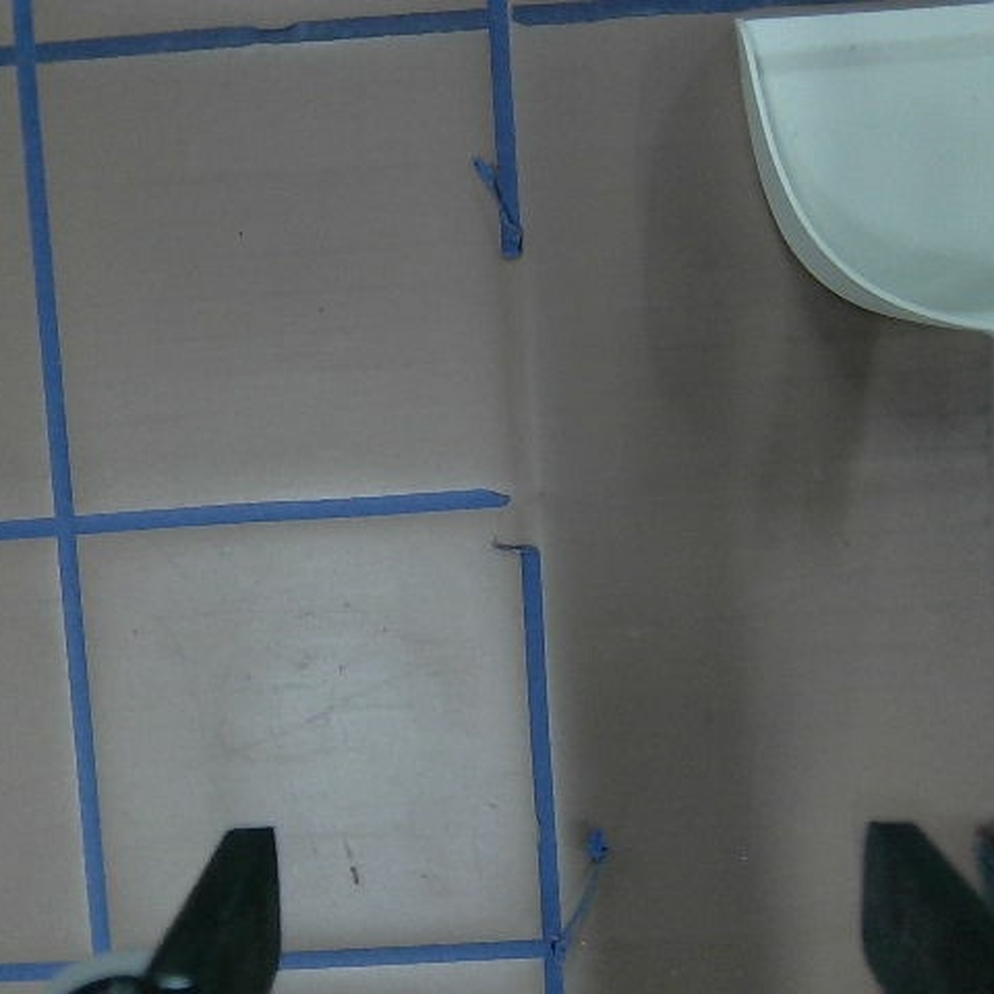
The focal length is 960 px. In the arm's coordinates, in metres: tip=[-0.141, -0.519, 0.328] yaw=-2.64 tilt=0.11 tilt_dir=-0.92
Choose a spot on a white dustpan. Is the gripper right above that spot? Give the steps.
White dustpan: at (961, 156)
Where the gripper would land: (545, 606)
Gap right in the picture ≈ 0.213 m
Gap up in the picture ≈ 0.223 m
Picture right, in the arm's axes = (cos(yaw), sin(yaw)) = (cos(-2.64), sin(-2.64)) = (-0.877, -0.481)
Picture up, in the arm's axes = (-sin(yaw), cos(yaw)) = (0.481, -0.877)
Move = gap right × picture right + gap up × picture up = 0.213 × (-0.877, -0.481) + 0.223 × (0.481, -0.877) = (-0.080, -0.298) m
Goal = tip + move = (-0.141, -0.519) + (-0.080, -0.298) = (-0.221, -0.817) m
Distance to move = √((-0.080)² + (-0.298)²) = 0.309 m
Lined up (within 0.02 m)? 0.309 ≥ 0.02, so no
